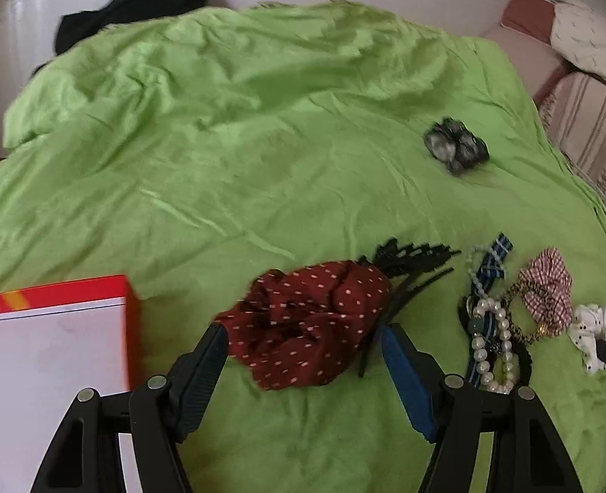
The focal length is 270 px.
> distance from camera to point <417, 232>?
8.9in
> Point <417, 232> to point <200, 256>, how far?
7.3in
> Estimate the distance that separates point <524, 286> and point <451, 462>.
9.0in
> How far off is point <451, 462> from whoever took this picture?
1.5in
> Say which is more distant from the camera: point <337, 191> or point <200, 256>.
Point <337, 191>
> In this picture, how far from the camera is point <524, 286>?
7.3in
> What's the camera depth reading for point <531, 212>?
10.9in
